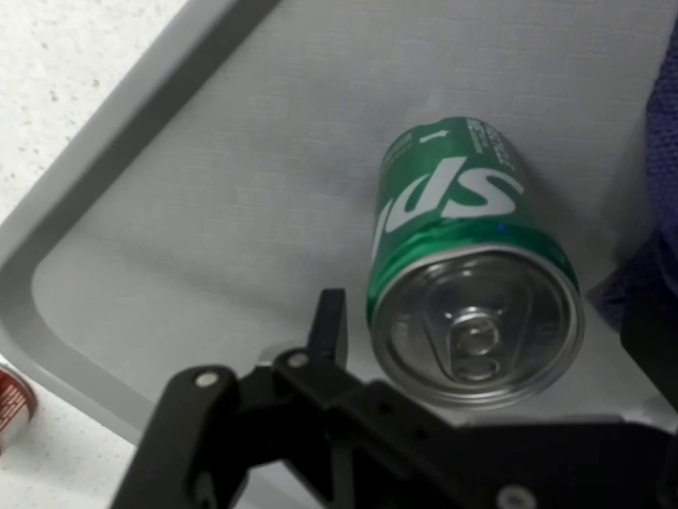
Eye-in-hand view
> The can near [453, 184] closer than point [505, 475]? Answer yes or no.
No.
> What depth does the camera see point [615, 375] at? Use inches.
10.2 in.
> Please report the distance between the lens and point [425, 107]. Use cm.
20.4 cm.
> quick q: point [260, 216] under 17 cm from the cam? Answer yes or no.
No.
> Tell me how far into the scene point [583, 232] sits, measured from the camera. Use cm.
22.2 cm.
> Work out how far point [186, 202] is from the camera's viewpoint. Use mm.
240 mm.
